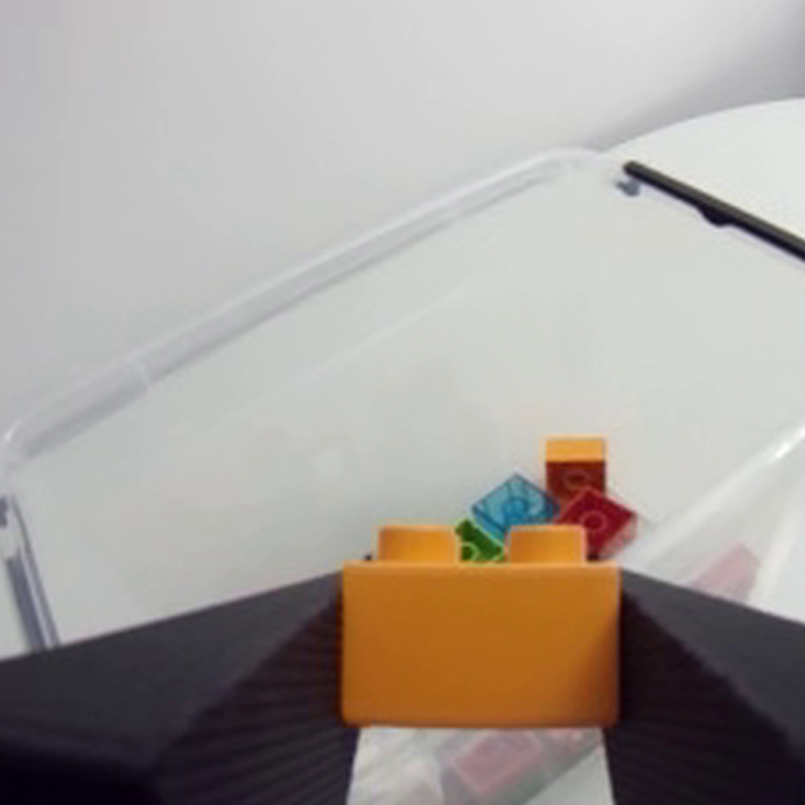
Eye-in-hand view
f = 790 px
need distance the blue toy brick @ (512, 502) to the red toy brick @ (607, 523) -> Looks like 5 centimeters.
